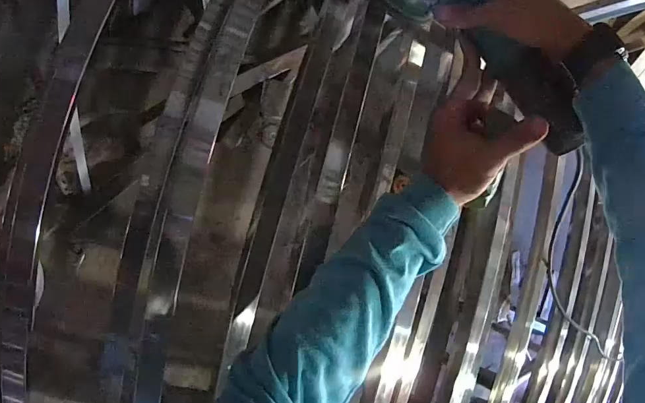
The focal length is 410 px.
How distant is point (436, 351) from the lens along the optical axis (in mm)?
499

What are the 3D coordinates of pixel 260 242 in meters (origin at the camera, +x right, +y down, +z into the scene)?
(-0.066, 0.043, 0.430)

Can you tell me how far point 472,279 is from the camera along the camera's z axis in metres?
0.488

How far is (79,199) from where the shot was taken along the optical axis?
99.4 centimetres

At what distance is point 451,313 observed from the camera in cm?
49.5

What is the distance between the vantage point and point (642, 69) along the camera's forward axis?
1483mm

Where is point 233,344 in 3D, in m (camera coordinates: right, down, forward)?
(-0.098, 0.154, 0.414)

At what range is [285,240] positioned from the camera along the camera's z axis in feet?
1.341

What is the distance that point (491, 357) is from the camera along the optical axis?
51.7 centimetres

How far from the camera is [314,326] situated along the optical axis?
305mm

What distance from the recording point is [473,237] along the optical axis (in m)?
0.490

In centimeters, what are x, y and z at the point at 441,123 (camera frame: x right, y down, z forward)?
(10.5, -7.0, 34.7)
